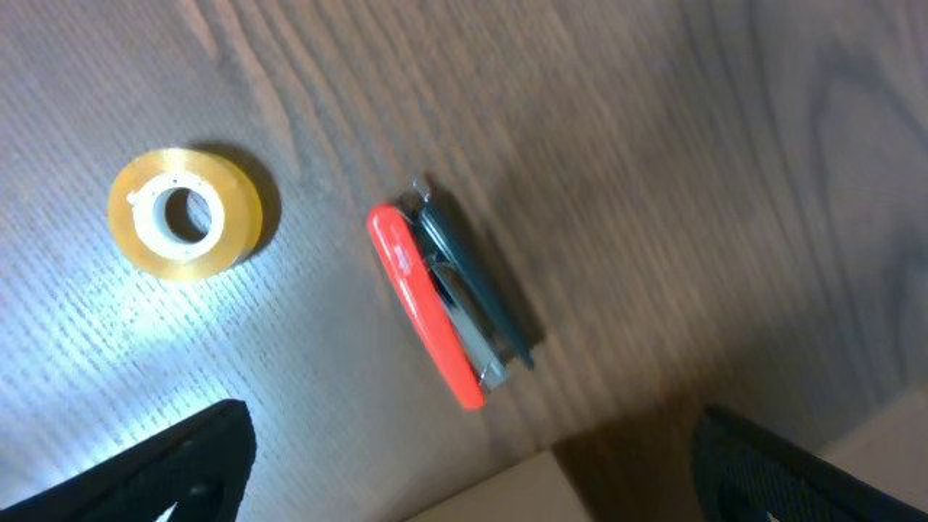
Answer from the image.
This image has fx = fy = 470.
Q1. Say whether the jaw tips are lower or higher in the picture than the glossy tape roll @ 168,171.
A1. In the picture, the jaw tips appear lower than the glossy tape roll @ 168,171.

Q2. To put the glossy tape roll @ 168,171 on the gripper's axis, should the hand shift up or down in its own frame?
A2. You'd move up.

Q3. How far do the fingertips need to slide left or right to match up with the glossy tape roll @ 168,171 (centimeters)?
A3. 12.1 centimeters left, more or less.

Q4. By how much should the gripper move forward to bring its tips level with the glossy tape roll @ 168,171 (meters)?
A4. Something like 0.116 meters.

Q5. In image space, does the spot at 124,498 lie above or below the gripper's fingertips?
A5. The spot at 124,498 appears below the gripper's fingertips in the photo.

